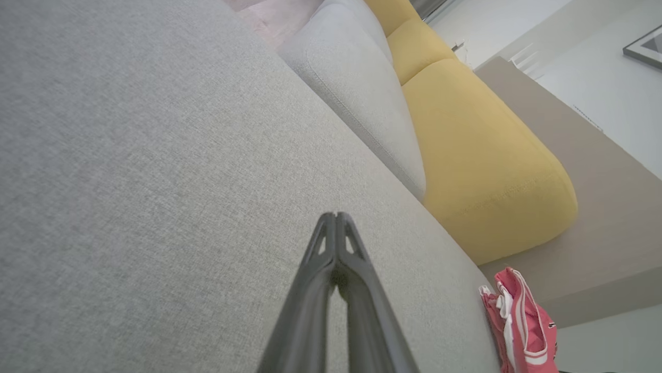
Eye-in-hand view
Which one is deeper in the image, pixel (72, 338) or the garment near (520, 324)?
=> the garment near (520, 324)
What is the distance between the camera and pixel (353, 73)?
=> 0.722 m
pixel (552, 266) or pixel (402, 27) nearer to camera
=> pixel (552, 266)
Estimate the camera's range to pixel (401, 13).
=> 2.482 m
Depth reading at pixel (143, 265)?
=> 0.135 m
